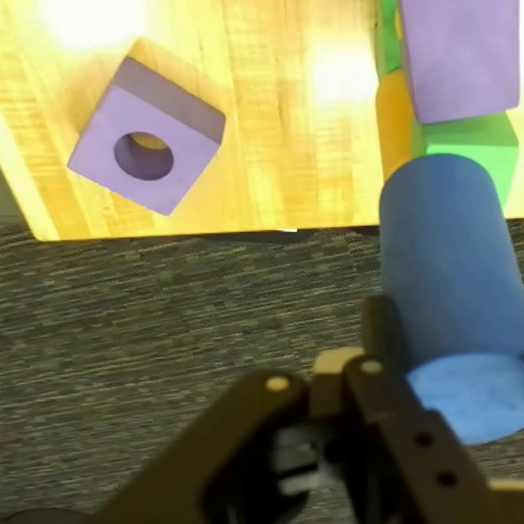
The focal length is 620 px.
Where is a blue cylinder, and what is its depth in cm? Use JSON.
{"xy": [451, 273], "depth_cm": 16.1}
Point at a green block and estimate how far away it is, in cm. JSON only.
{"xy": [478, 138], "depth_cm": 23.5}
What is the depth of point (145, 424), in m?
2.81
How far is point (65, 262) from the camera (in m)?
2.09
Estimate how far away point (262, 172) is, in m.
0.47
